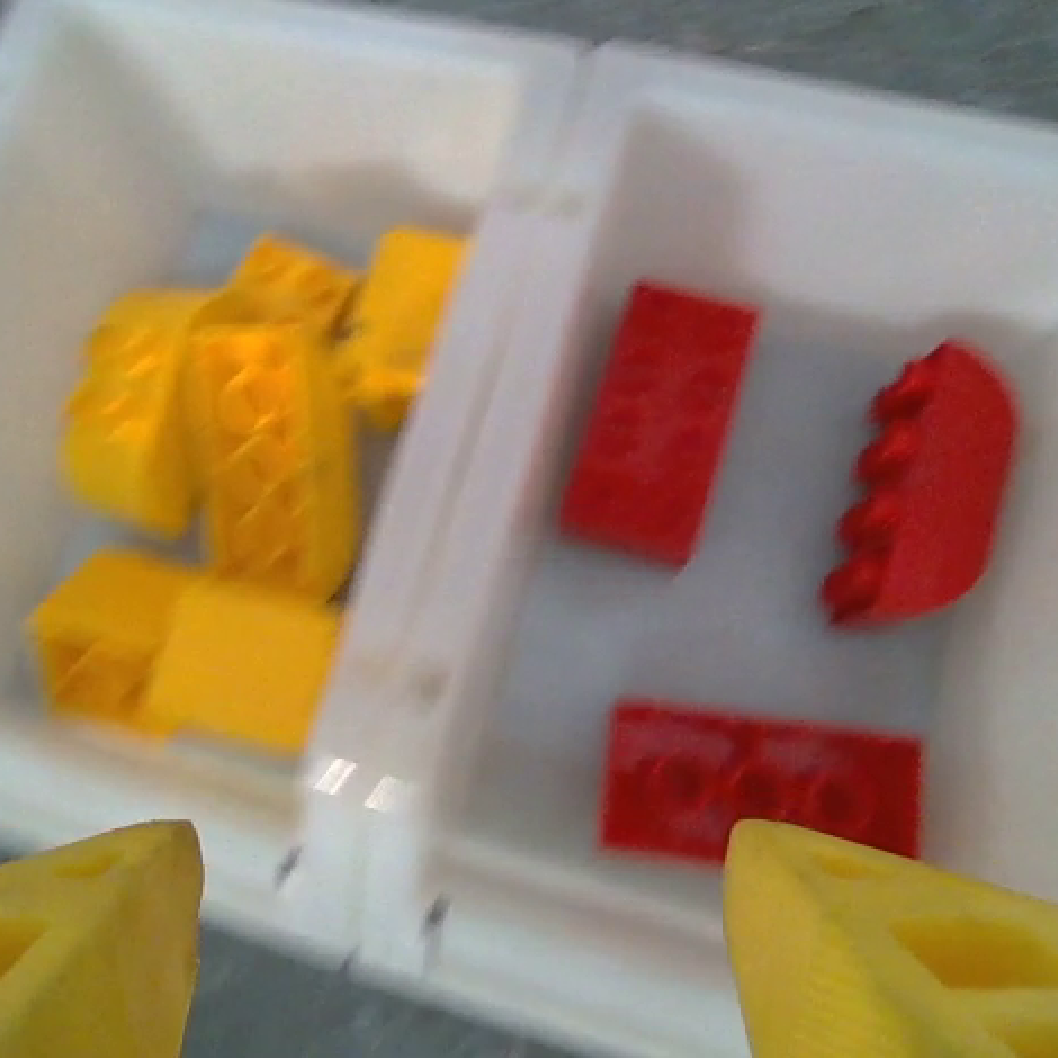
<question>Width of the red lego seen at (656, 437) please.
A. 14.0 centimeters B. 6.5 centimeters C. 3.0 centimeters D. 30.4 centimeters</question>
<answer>C.</answer>
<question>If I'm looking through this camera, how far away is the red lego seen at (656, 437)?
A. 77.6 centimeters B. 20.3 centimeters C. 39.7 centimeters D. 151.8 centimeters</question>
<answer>B.</answer>
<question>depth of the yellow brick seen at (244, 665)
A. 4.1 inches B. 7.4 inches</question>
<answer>B.</answer>
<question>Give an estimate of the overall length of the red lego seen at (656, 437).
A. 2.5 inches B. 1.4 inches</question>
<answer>A.</answer>
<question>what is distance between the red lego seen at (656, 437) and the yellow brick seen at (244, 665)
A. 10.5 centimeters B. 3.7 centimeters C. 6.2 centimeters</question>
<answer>A.</answer>
